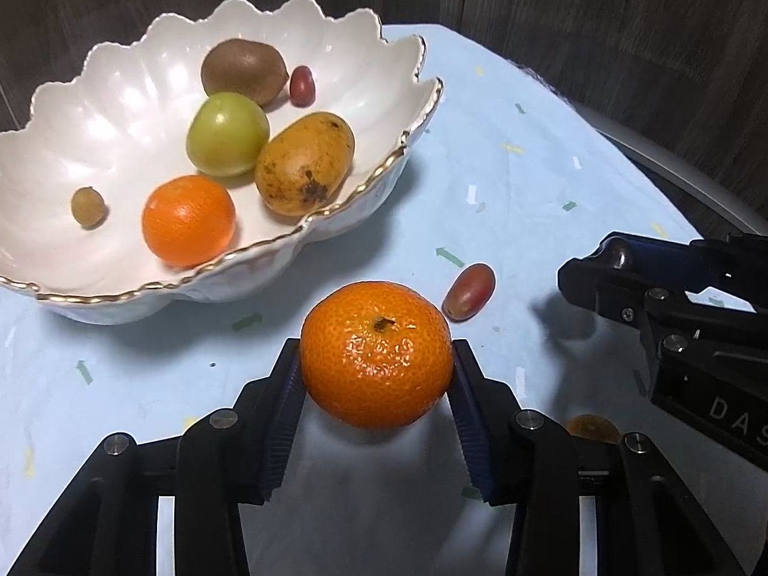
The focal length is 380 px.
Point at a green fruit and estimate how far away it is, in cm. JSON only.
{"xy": [228, 133], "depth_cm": 17.7}
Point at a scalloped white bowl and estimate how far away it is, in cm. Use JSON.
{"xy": [109, 130], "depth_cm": 22.3}
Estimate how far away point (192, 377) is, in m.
0.142
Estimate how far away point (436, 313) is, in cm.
11.3
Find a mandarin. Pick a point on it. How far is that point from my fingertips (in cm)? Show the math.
Where the fingertips would meet: pixel (374, 351), depth ≈ 13.1 cm
Mandarin: pixel (375, 349), depth ≈ 9.5 cm
Forward = object depth − fingertip depth = 9.5 − 13.1 = -3.6 cm
Right of the fingertips ≈ 0.0 cm
Down from the fingertips ≈ -1.0 cm
Total distance = √(forward² + right² + down²) = √((-3.6)² + 0.0² + (-1.0)²) = 3.7 cm
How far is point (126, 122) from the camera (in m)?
0.233
